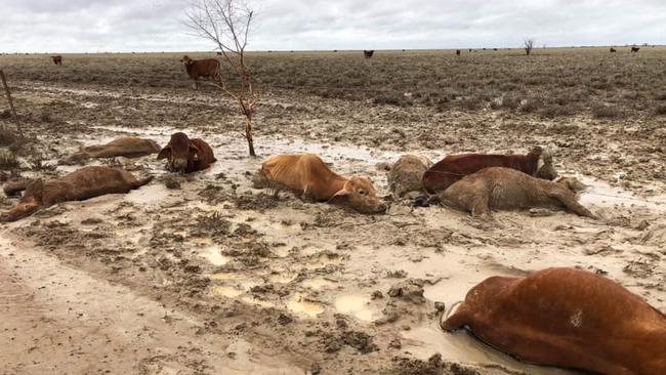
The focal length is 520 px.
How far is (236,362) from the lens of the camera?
3707mm

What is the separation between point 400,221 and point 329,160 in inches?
137

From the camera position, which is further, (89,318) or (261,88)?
(261,88)

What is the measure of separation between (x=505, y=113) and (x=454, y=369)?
1182 centimetres

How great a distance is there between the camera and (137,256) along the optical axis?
5.41m

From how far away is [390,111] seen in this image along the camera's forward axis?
50.5 feet

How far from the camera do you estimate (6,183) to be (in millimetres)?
7887

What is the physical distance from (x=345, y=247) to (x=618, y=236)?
299 centimetres

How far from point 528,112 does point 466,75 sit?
12956 millimetres

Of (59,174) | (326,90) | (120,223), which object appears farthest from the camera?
(326,90)

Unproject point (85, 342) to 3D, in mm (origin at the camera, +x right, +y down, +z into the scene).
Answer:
(-1839, 1154, 3891)

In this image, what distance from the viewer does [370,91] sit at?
1989cm

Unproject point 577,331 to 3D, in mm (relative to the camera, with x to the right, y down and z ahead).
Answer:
(1495, 881, 3203)

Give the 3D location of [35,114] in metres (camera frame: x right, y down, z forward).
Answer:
(-8.87, -2.18, 15.59)

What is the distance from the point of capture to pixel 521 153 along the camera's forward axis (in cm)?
995

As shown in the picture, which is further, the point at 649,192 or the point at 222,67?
the point at 222,67

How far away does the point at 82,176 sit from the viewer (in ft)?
23.9

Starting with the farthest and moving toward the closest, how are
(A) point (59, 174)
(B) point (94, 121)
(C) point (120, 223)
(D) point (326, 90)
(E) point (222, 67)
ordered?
1. (E) point (222, 67)
2. (D) point (326, 90)
3. (B) point (94, 121)
4. (A) point (59, 174)
5. (C) point (120, 223)

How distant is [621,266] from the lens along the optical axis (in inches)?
196

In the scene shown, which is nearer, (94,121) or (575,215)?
(575,215)

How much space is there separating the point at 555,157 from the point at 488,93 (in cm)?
877

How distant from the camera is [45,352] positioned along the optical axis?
3.77m

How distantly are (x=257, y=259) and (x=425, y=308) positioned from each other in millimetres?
1860
